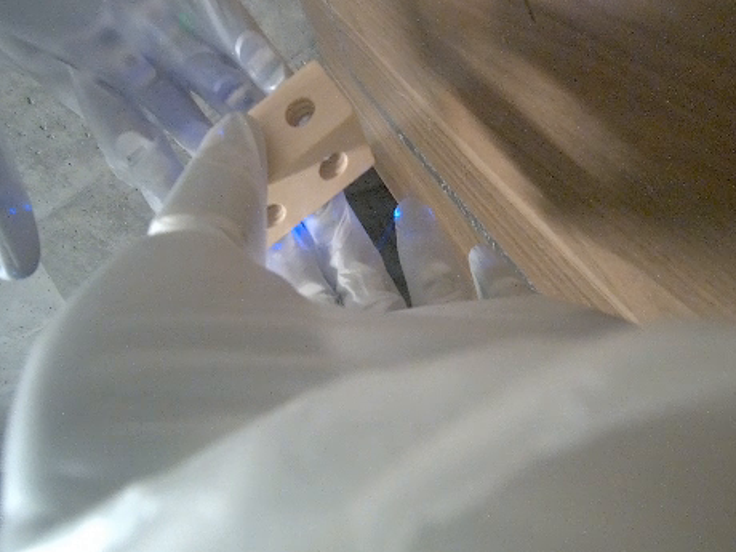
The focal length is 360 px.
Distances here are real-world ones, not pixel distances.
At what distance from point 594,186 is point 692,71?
0.209 feet

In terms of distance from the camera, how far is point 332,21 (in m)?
0.481

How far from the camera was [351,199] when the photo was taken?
792 millimetres

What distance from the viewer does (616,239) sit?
0.164m

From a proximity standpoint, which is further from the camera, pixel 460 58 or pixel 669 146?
pixel 460 58

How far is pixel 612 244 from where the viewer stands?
16.9 cm

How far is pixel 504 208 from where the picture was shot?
10.28 inches

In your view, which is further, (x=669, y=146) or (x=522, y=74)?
(x=522, y=74)

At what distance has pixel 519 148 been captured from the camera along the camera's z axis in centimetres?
20.4

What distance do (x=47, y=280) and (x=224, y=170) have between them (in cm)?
99.6

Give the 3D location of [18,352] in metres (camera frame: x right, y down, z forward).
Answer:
(-0.887, 0.181, 0.923)

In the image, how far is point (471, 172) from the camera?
0.287 m

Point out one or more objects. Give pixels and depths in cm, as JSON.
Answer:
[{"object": "block", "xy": [301, 140], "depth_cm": 12.0}]

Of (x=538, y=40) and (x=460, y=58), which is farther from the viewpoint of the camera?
(x=460, y=58)

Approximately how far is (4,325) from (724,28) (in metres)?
1.224

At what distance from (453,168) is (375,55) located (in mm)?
150

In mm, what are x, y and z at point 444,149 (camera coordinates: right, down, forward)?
(68, -104, 320)

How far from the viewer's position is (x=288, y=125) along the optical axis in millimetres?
121
